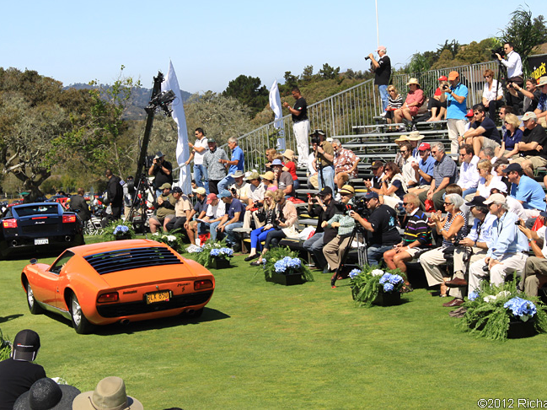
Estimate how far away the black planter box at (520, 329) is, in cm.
896.1
